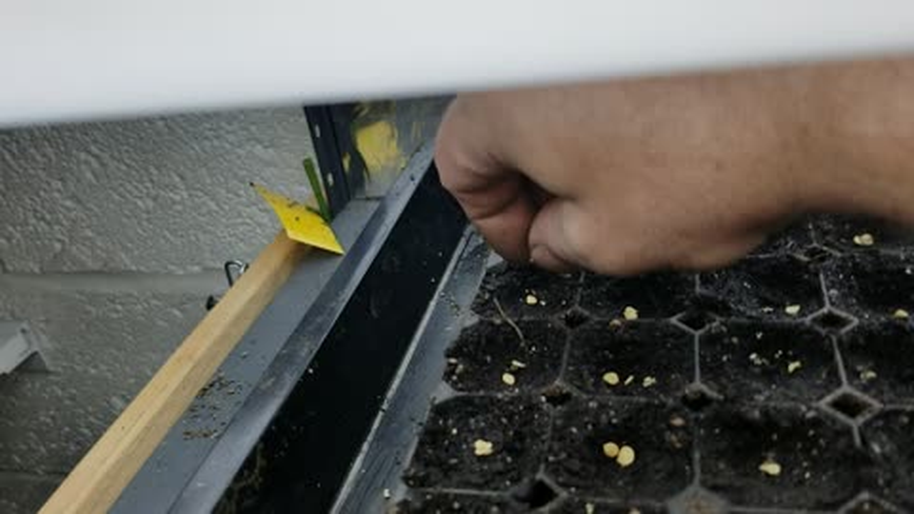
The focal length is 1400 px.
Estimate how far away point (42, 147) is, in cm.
68.5
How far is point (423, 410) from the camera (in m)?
0.465
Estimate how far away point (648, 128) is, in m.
0.284
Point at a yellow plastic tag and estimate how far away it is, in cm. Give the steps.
Pixel: (301, 221)
Endpoints: (252, 185), (341, 254)
Apparent span = √((341 − 252)² + (254 − 185)²) = 113 px
True span ≈ 4.2 cm
Distance = focal length × true span ÷ apparent span = 1400 × 4.2 ÷ 113 = 52.0 cm
